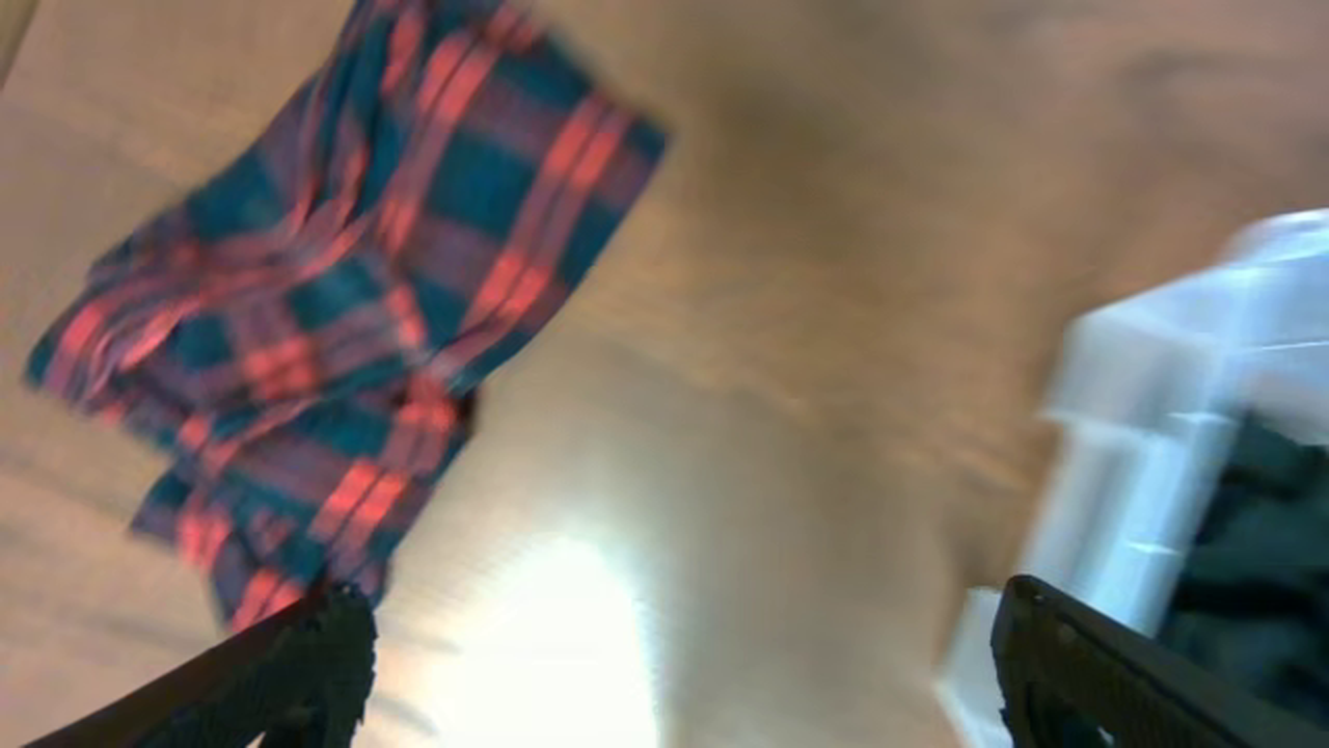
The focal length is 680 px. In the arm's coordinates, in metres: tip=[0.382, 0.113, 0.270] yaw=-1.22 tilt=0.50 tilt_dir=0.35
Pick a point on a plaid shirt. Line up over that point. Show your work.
Plaid shirt: pixel (287, 329)
Going straight down, the gripper lands at: (664, 456)
Gap right in the picture ~ -0.201 m
Gap up in the picture ~ 0.066 m
Picture right, in the arm's axes = (cos(yaw), sin(yaw)) = (cos(-1.22), sin(-1.22)) = (0.344, -0.939)
Picture up, in the arm's axes = (-sin(yaw), cos(yaw)) = (0.939, 0.344)
Move = gap right * picture right + gap up * picture up = -0.201 * (0.344, -0.939) + 0.066 * (0.939, 0.344) = (-0.007, 0.211) m
Target = tip + move = (0.382, 0.113) + (-0.007, 0.211) = (0.375, 0.324) m
Length of the move = sqrt((-0.007)**2 + 0.211**2) = 0.211 m
Already lined up (within 0.02 m)? 0.211 >= 0.02, so no
